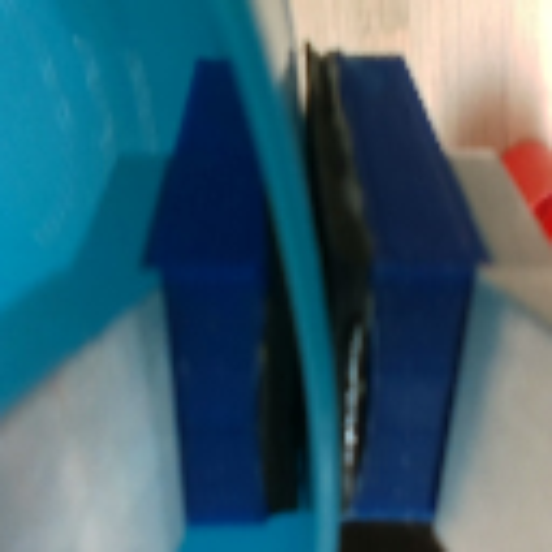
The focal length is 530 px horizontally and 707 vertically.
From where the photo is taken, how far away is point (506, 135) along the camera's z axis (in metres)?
0.384

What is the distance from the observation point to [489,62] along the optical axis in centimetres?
37.0

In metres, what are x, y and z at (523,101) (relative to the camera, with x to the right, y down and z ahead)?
(0.173, -0.091, 0.376)

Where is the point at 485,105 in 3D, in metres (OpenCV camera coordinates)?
(0.147, -0.090, 0.380)

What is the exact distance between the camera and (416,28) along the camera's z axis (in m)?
0.370

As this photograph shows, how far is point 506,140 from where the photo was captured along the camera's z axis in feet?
1.264

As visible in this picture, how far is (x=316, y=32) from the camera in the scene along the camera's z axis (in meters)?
0.376

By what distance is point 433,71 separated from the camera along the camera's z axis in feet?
1.238

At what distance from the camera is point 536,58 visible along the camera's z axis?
14.38 inches

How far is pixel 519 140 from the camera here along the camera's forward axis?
15.12 inches

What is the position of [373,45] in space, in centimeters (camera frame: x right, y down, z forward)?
(6.7, -12.0, 37.6)

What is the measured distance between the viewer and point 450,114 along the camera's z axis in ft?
1.264
